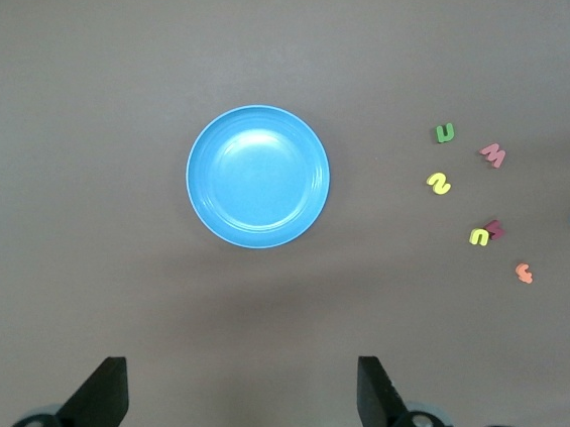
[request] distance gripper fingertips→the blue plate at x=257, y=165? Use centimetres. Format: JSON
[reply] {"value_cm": 41.3}
